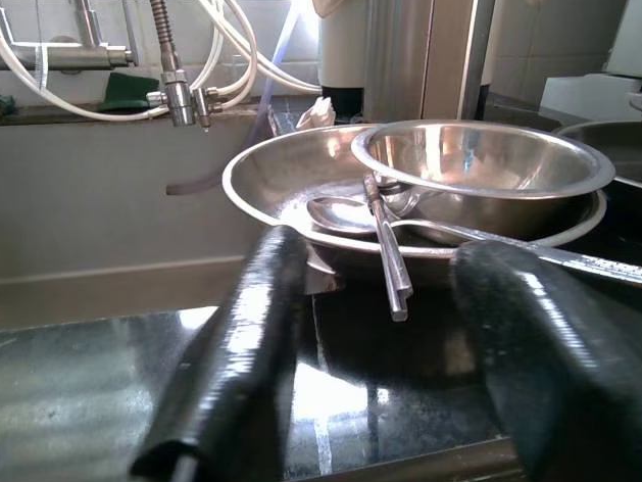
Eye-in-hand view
Which is closest to the camera between the smaller steel bowl at (481, 159) and the long steel handle at (389, 253)? Tell me briefly.
the long steel handle

which is deeper the spoon at (338, 212) or point (409, 95)
Tell me briefly.
I think point (409, 95).

What is the true 3D distance from the long steel handle at (389, 253) to point (79, 420) (cm)? Tell me briefly.
Just about 10.8 cm.

What's the depth of the wide steel pan at (273, 181) in this frame (cm)? Tell me briefly.
I'd estimate 24.2 cm.

Tell me how far it is between the smaller steel bowl at (481, 159) and point (332, 178). (Unit: cm) Tell me briefly.
Estimated: 9.2 cm.

Relative to the camera, is point (21, 285) nearer than point (332, 178)? (yes/no)
No.

Estimate depth: point (79, 420). (Unit: cm) Tell me briefly.
12.0 cm from the camera.

